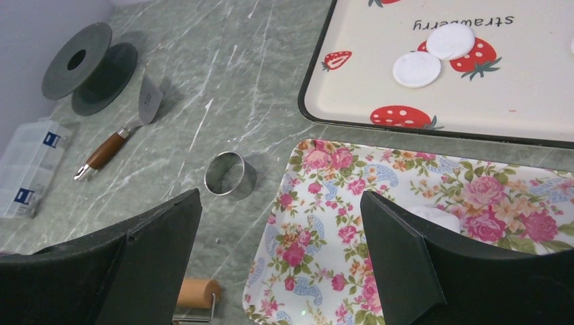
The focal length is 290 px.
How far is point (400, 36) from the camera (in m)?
0.387
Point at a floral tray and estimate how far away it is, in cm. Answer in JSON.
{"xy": [309, 286], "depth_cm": 31.0}
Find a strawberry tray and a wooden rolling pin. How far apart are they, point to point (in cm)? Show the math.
Strawberry tray: at (499, 96), depth: about 30.8 cm
Wooden rolling pin: at (194, 298), depth: about 33.5 cm
Offset in the image plane: about 40.1 cm
Depth offset = 33.5 - 30.8 = 2.7 cm
Total distance = sqrt(offset in the image plane^2 + depth offset^2) = sqrt(40.1^2 + 2.7^2) = 40.2 cm
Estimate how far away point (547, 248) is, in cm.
24.6
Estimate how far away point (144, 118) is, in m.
0.534
